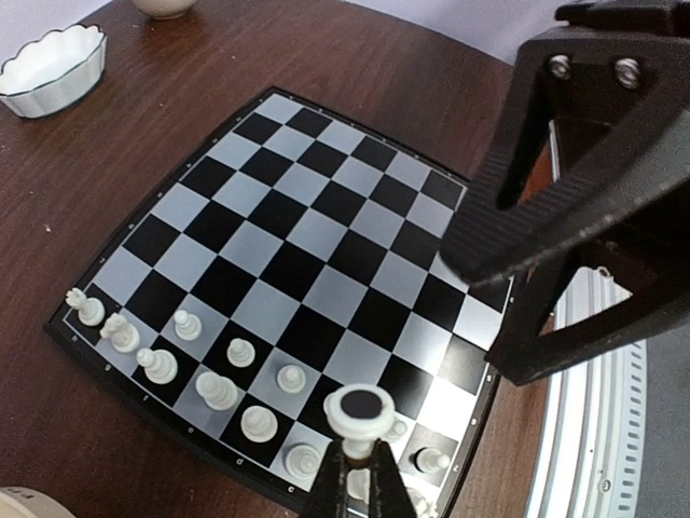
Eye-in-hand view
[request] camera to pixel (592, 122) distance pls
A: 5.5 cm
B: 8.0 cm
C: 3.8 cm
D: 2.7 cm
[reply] B: 8.0 cm
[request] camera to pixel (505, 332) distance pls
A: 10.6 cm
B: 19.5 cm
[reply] A: 10.6 cm
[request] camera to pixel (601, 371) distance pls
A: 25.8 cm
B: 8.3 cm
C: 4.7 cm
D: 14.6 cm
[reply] A: 25.8 cm
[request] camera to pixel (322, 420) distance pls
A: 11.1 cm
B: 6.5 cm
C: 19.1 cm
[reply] C: 19.1 cm
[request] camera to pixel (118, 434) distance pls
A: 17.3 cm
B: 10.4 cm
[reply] A: 17.3 cm
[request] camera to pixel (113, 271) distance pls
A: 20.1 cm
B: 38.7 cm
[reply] A: 20.1 cm
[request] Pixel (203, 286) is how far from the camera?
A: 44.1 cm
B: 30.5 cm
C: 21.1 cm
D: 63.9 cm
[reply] C: 21.1 cm
